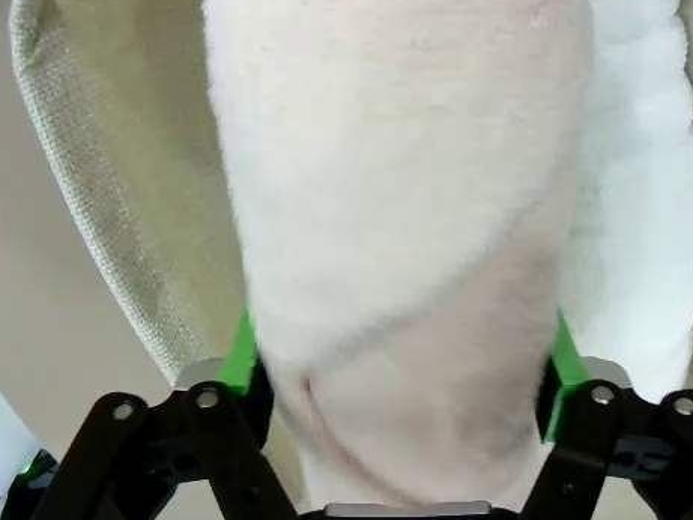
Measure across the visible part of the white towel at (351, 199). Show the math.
Actual size: about 5.8 cm
Edge pixels: (232, 199), (568, 199)
Size in pixels = 568 - 232 = 336 px
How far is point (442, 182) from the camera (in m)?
0.083
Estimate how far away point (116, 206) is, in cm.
12.9
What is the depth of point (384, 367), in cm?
9.3
